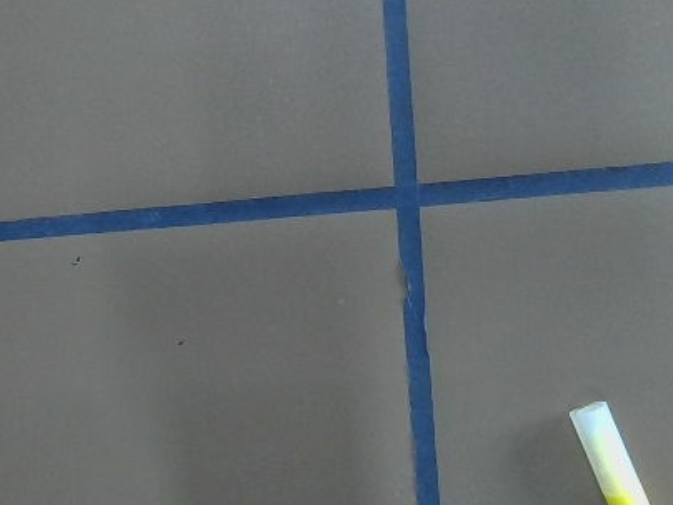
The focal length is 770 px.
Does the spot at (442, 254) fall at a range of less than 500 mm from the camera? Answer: yes
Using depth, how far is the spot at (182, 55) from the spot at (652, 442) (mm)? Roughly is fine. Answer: 269 mm
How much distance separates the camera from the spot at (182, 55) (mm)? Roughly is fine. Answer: 359 mm
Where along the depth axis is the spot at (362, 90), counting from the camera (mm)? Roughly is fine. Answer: 350 mm
